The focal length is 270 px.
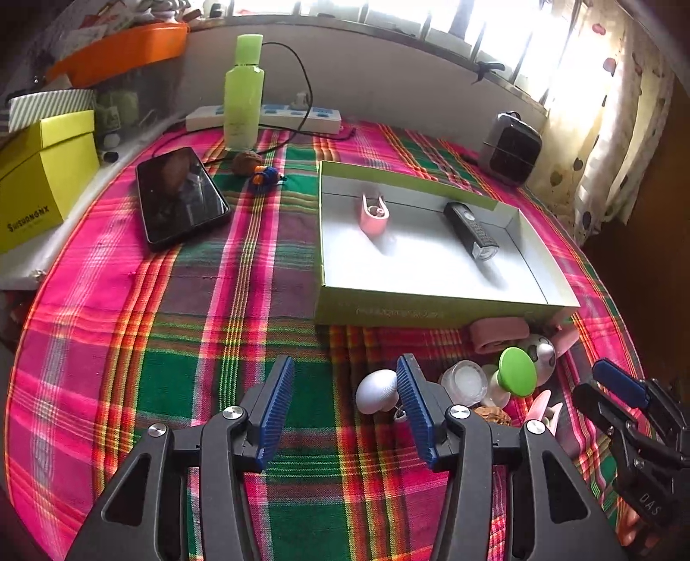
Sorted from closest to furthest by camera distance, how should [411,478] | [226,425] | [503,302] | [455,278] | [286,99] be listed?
[226,425] < [411,478] < [503,302] < [455,278] < [286,99]

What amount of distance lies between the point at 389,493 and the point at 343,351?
0.277 feet

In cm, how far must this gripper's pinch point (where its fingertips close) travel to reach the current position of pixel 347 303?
3.1

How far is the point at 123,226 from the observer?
0.173m

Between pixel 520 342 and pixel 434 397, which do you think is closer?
pixel 434 397

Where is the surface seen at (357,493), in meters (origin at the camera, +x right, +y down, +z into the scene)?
(0.006, 0.098, 0.103)

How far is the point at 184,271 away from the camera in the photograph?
0.160 m

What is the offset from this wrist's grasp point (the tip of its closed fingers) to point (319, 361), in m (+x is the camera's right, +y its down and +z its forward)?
(-0.014, 0.003, 0.013)

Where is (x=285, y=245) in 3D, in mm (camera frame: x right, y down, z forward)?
(-44, -35, 192)

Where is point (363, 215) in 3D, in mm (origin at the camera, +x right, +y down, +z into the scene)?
(15, -63, 209)

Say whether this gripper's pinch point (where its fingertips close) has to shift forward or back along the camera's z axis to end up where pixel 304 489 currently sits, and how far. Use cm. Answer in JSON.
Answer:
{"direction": "back", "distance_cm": 3.0}

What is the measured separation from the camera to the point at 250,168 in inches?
8.89

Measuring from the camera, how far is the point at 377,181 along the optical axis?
23.5cm

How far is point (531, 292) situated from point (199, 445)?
28.9 cm

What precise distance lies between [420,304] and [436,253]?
9.3cm

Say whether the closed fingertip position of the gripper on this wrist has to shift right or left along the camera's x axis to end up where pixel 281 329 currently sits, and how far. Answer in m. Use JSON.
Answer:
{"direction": "left", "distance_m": 0.036}

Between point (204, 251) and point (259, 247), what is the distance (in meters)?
0.042

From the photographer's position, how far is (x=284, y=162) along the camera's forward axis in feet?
0.898

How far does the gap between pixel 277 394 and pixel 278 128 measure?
384 mm

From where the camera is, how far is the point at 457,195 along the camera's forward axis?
0.813ft

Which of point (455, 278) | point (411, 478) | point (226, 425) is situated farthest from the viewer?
point (455, 278)

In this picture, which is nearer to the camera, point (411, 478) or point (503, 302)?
point (411, 478)

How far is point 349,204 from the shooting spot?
23.7 centimetres

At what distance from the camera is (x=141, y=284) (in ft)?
0.477

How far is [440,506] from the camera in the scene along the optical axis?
102mm

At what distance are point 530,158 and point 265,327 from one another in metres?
0.526

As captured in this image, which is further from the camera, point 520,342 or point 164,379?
point 520,342
